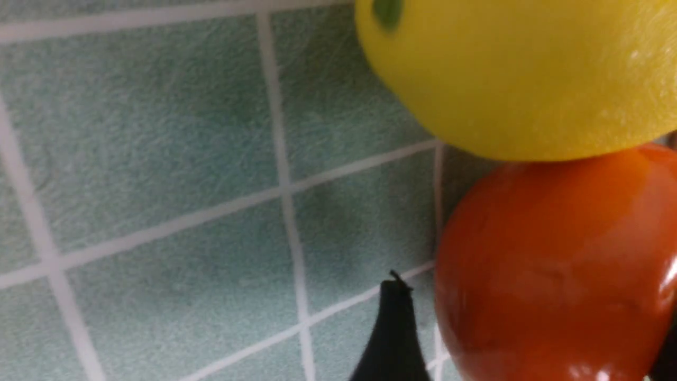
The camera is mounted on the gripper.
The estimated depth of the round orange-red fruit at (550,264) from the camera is 9.1cm.
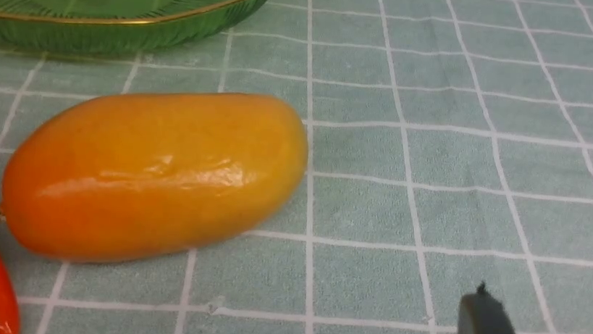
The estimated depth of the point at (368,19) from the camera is 42.5cm.
